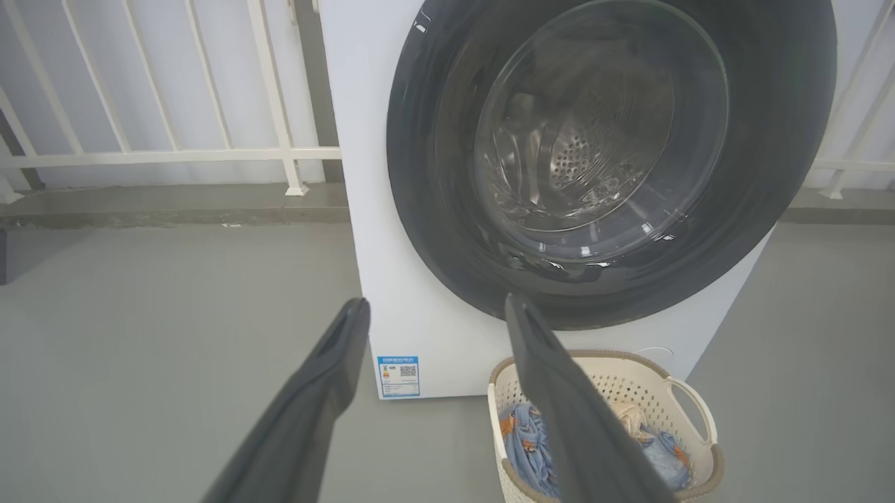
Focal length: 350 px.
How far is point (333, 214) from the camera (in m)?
1.066
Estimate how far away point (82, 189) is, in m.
1.116
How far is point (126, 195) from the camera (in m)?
1.102
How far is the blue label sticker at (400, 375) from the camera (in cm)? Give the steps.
Physical size ≈ 6.1 cm
Opposite edges: (380, 377), (418, 375)
Apparent size = √((418 - 380)² + (377 - 375)²) = 38 px
Depth = focal length · physical size / apparent size = 350 · 6.1 / 38 = 56.2 cm
